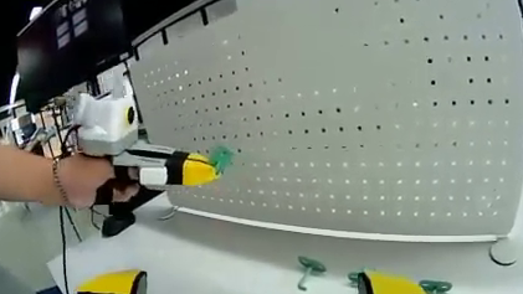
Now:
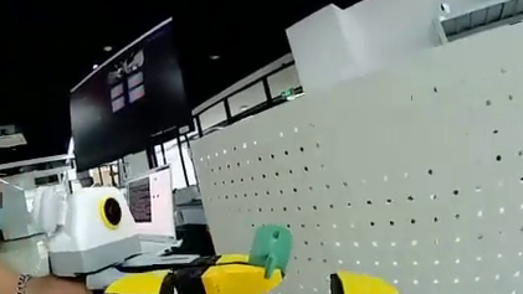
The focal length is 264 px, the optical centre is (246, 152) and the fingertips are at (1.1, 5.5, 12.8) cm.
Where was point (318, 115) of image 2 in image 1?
[248, 30]
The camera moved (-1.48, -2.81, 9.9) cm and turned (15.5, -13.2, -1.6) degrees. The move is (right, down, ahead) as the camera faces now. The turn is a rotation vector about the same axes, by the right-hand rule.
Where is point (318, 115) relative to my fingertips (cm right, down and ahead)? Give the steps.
In image 1: (248, 30)
Lens distortion: too large to triangulate
Estimated depth ≈ 30.8 cm
Right of the camera ≈ 8.7 cm
Down from the camera ≈ -4.4 cm
Offset = (right, down, depth) - fingertips = (8.7, -4.4, 30.8) - (1.1, 5.5, 12.8) = (7.6, -9.9, 18.0) cm
Is that point where the fingertips would close? no
